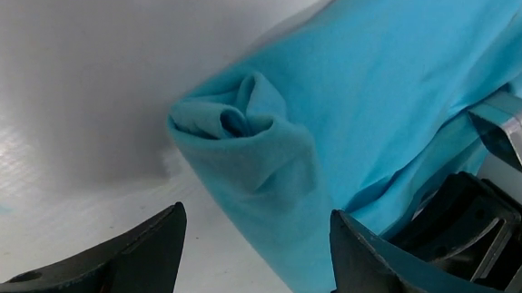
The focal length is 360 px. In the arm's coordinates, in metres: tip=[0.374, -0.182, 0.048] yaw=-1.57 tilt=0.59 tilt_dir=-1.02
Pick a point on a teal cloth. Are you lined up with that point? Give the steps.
Teal cloth: at (341, 116)
Going straight down, the gripper lands at: (248, 205)
Gap right in the picture ≈ 0.067 m
Gap up in the picture ≈ 0.018 m
Picture right, in the arm's axes = (cos(yaw), sin(yaw)) = (cos(-1.57), sin(-1.57)) = (0.001, -1.000)
Picture up, in the arm's axes = (-sin(yaw), cos(yaw)) = (1.000, 0.001)
Move = gap right × picture right + gap up × picture up = 0.067 × (0.001, -1.000) + 0.018 × (1.000, 0.001) = (0.018, -0.067) m
New position = tip + move = (0.374, -0.182) + (0.018, -0.067) = (0.392, -0.249) m
Distance to move = √(0.018² + (-0.067)²) = 0.069 m
Lined up (within 0.02 m)? 0.069 ≥ 0.02, so no
